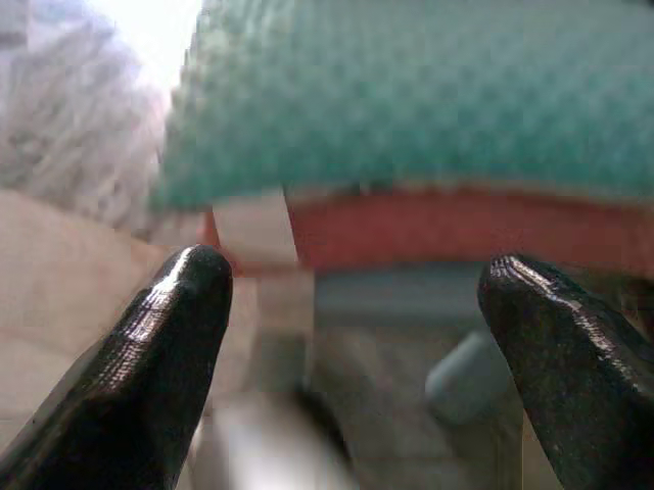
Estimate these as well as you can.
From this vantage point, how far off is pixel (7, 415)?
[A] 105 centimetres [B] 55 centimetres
B

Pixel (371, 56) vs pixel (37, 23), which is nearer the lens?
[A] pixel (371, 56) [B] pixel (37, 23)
A

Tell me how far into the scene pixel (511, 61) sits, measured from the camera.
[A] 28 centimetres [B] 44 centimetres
A

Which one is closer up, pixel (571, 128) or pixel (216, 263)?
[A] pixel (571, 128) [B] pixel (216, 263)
B

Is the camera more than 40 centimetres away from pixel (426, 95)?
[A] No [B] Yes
A

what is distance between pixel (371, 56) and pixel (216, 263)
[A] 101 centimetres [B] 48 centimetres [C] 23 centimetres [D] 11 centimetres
C

